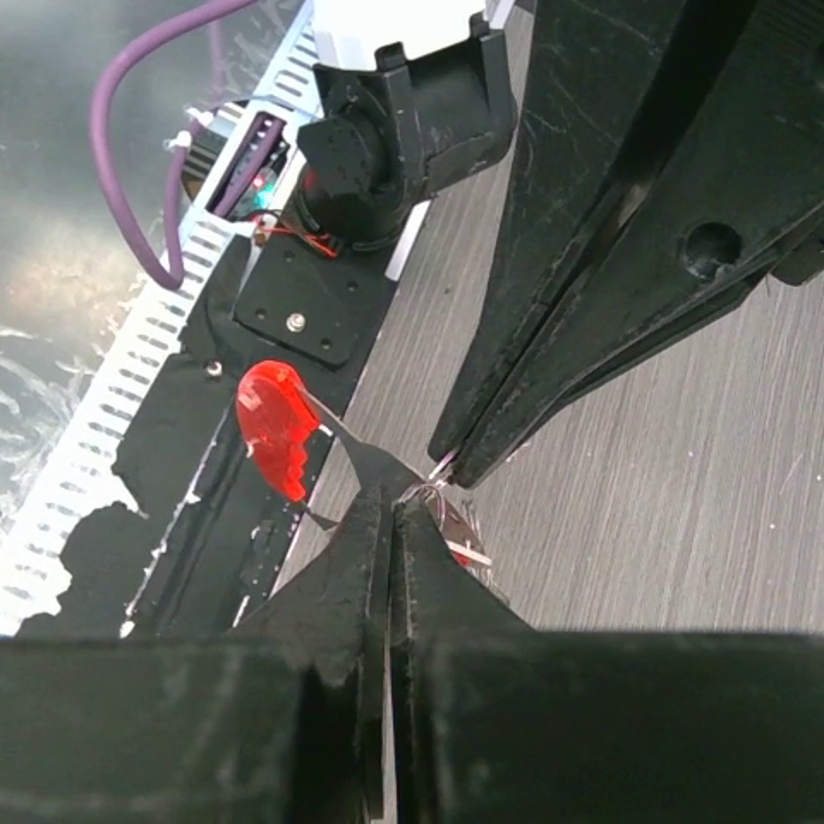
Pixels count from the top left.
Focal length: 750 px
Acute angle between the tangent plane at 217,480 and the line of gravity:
90 degrees
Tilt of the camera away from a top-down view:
23 degrees
